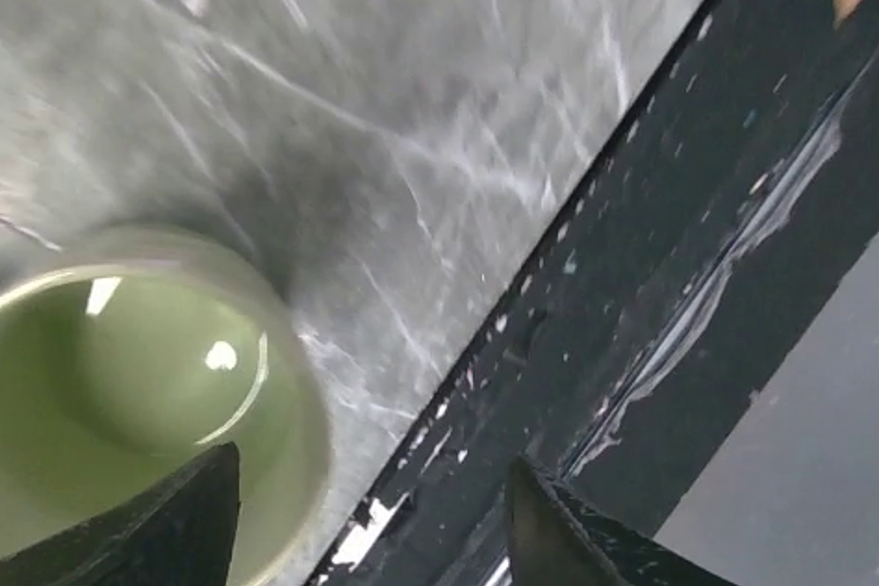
(1) How far are the pincers' tips from the pale green ceramic mug? Give it in mm. Answer in a sentence.
Solution: The distance from the fingertips to the pale green ceramic mug is 114 mm.
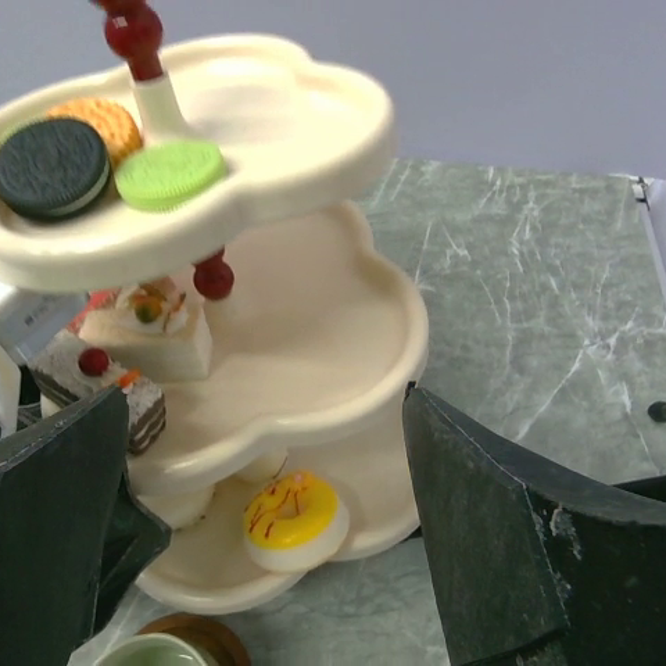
(2) How far are the pincers' tips from the brown saucer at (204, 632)? Give it in mm. Answer in a sentence.
Solution: The distance from the fingertips to the brown saucer is 333 mm.
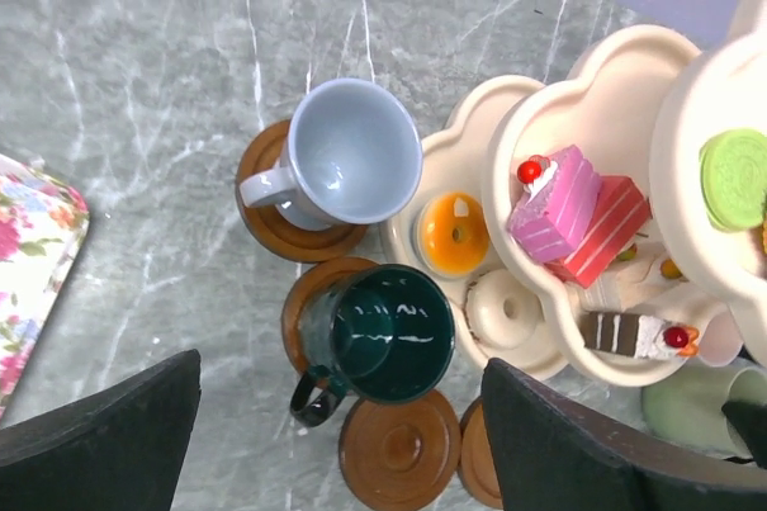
(3) How far are the pincers' tips from the brown saucer at (399, 450)? Give it in mm. Answer in a sentence.
Solution: The distance from the fingertips to the brown saucer at (399, 450) is 281 mm.
